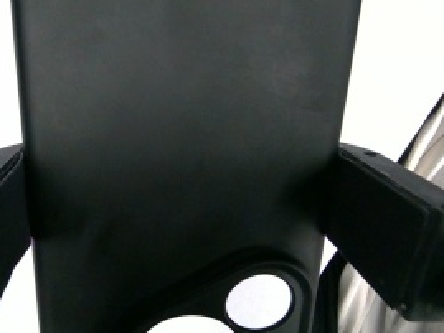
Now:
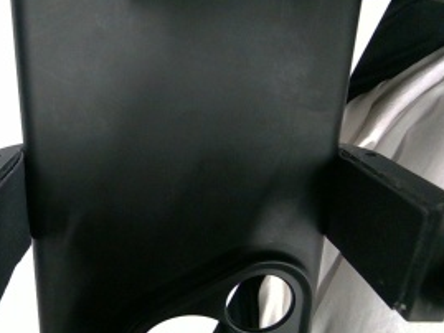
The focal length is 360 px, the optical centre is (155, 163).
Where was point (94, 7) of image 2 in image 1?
moved
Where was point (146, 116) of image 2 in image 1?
moved
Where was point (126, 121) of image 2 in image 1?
moved
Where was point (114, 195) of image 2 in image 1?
moved
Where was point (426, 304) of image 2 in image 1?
on the gripper
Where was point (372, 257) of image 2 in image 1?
on the gripper
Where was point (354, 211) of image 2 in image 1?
on the gripper
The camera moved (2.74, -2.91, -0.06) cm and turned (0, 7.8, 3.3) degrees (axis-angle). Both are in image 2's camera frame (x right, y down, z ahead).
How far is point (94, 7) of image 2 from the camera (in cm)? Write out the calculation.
In image 1: it moved, so can't triangulate
Estimated depth ~ 7.0 cm
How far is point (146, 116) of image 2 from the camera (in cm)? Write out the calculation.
In image 1: it moved, so can't triangulate
Estimated depth ~ 7.6 cm
